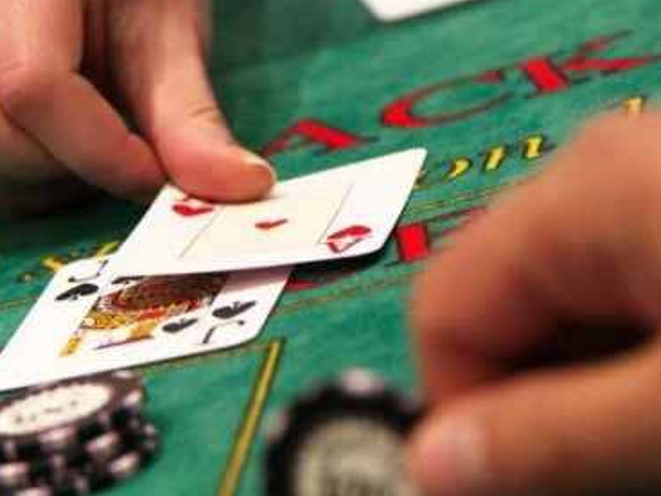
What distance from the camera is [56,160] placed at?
1973 millimetres

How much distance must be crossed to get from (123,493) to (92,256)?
574mm

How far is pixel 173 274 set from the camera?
65.3 inches

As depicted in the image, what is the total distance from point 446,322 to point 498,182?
66 cm

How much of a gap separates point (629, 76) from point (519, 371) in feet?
2.83

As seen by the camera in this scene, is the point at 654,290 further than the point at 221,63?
No

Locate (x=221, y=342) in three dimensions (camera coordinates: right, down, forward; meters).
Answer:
(-0.09, 0.08, 1.53)

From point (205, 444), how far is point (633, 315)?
44cm

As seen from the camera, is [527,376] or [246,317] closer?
[527,376]

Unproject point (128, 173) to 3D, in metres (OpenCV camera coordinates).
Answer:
(-0.21, -0.08, 1.94)

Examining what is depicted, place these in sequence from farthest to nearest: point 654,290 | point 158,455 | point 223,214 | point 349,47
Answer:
point 349,47 → point 223,214 → point 158,455 → point 654,290

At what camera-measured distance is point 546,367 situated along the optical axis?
43.1 inches

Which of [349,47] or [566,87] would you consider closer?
[566,87]

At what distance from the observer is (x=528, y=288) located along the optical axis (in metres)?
1.03

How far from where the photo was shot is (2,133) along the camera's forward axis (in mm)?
1939

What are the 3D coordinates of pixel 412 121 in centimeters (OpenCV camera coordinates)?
(9, -14, 200)

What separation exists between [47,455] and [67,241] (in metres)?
0.62

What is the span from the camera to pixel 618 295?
3.31 ft

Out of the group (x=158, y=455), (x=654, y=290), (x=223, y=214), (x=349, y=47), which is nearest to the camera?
(x=654, y=290)

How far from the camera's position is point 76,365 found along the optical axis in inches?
61.1

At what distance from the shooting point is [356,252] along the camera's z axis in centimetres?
161

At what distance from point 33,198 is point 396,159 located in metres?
0.46

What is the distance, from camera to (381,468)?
1086mm
